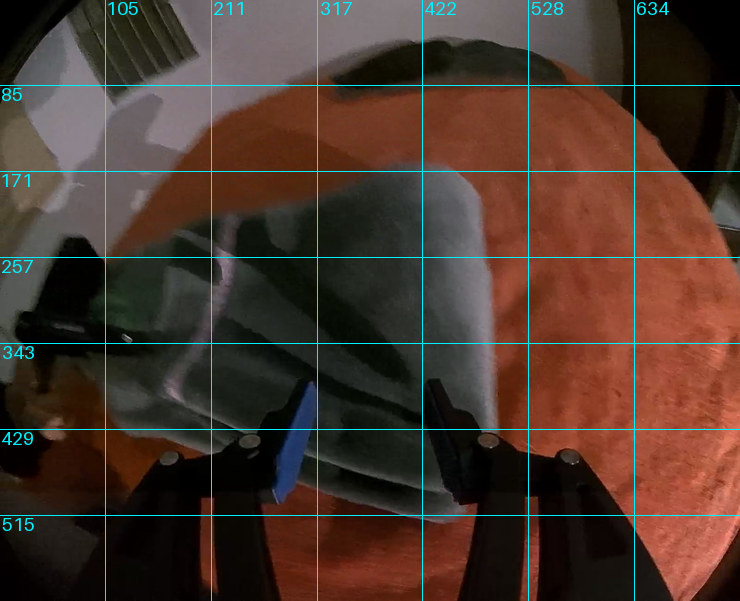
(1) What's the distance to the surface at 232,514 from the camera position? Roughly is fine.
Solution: 5 centimeters
